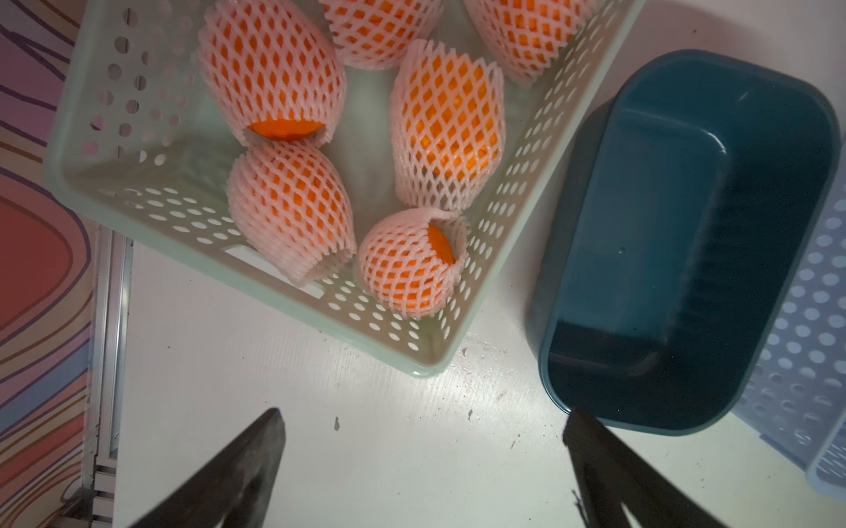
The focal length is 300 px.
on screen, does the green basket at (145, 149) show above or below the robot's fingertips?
above
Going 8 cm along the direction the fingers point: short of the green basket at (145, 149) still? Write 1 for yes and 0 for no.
1
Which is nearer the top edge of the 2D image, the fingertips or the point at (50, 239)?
the point at (50, 239)
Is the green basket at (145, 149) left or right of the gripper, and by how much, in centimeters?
18.9 left
